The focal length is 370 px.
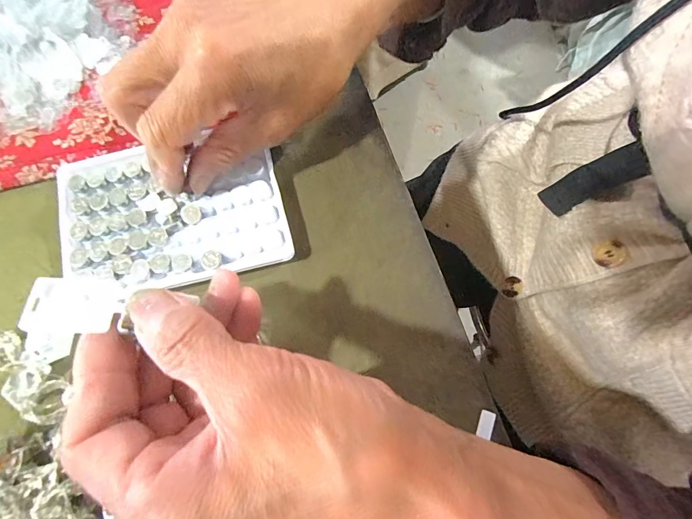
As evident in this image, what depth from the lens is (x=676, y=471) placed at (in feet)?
0.924

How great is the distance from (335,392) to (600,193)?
273mm

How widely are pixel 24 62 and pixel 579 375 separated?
1.585ft

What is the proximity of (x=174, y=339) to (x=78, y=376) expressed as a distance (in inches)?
1.47

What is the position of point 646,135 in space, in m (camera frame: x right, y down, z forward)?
(0.177, -0.073, 0.220)

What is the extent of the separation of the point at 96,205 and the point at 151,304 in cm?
12.7

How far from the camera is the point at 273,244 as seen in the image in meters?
0.216

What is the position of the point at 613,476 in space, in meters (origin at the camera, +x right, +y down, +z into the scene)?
(0.113, 0.092, 0.153)

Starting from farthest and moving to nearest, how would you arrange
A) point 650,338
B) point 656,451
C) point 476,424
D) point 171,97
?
1. point 656,451
2. point 650,338
3. point 476,424
4. point 171,97

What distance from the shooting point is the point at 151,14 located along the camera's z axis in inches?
10.35

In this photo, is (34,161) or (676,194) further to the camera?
(34,161)

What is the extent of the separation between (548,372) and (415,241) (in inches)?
8.10

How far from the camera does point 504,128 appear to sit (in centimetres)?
38.3

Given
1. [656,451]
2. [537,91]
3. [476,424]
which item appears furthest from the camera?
[537,91]

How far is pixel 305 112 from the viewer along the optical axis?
19.8 cm

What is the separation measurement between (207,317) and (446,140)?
1074 millimetres

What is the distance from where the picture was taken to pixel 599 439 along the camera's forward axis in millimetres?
304

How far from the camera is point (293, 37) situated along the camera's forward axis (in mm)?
175

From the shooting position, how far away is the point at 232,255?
8.35 inches

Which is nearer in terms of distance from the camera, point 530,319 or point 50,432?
point 50,432

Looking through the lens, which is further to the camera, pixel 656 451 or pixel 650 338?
pixel 656 451

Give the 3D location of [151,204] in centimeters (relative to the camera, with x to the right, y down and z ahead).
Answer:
(-11.5, -3.2, 21.5)

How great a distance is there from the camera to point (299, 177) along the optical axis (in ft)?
0.765
